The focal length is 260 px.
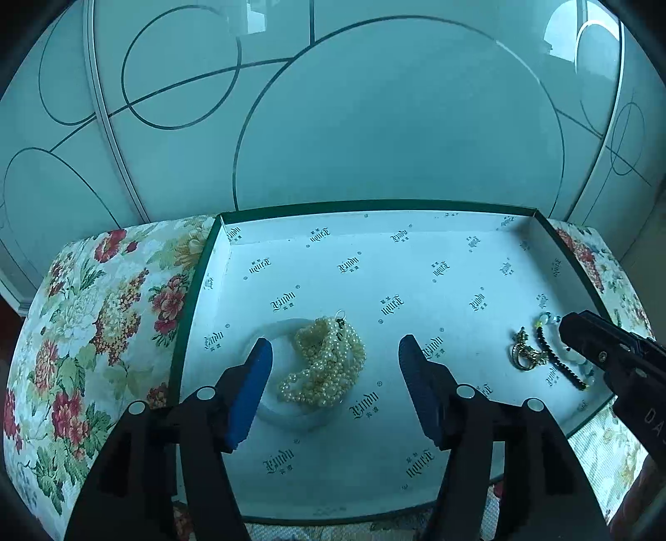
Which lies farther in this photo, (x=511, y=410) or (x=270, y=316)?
(x=270, y=316)

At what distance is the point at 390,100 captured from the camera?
209mm

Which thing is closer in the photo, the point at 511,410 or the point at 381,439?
the point at 511,410

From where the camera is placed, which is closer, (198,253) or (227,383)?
(227,383)

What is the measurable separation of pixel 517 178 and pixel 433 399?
0.35 metres

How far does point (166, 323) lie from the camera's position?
16.6 centimetres

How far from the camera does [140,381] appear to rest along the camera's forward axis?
0.13m

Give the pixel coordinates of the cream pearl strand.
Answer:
(324, 362)

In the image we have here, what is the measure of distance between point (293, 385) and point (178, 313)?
0.379 feet

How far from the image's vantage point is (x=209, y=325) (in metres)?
0.16

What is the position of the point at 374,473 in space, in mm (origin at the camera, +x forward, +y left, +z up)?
(108, -21, -107)

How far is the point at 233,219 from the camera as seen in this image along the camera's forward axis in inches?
7.88

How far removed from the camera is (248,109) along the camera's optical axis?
0.682 ft

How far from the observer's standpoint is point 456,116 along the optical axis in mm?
217

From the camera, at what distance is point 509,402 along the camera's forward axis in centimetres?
12.8

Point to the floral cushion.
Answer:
[91, 316]

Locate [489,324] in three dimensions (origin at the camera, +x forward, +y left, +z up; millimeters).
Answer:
(167, -117, -35)

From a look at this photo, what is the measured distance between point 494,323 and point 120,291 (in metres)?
0.34

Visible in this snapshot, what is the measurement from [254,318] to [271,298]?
0.02 m

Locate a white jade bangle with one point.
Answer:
(270,333)
